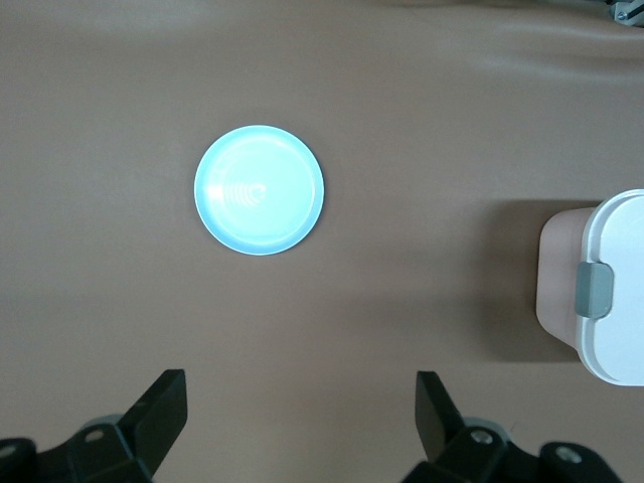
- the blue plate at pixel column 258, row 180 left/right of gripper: Left
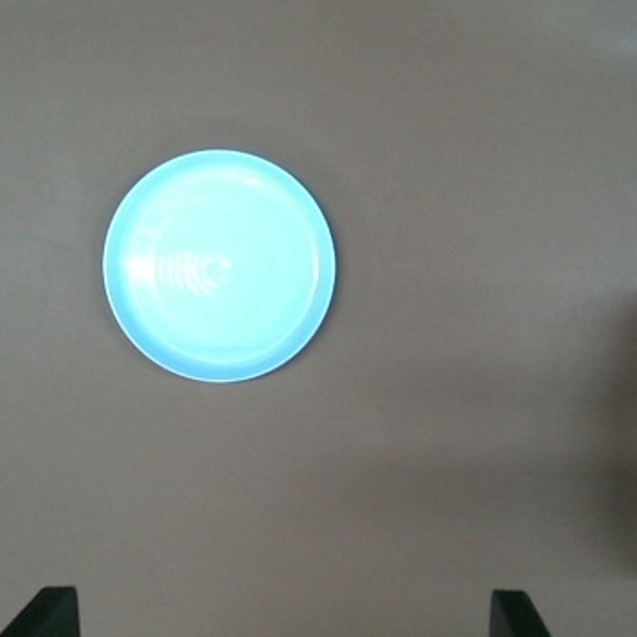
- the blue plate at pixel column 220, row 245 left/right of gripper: Left
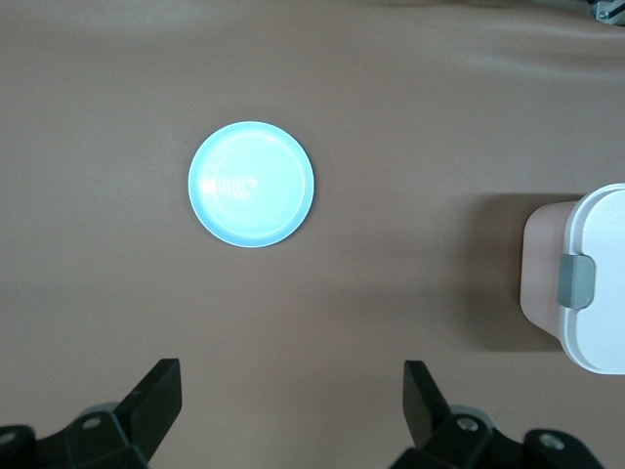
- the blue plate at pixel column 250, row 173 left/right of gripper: Left
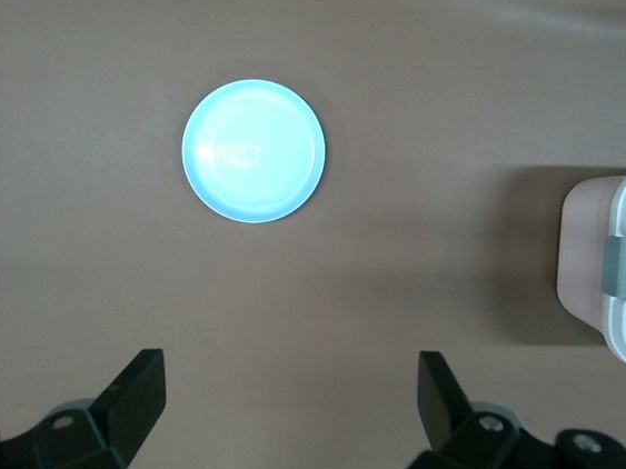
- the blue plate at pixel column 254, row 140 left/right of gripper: Left
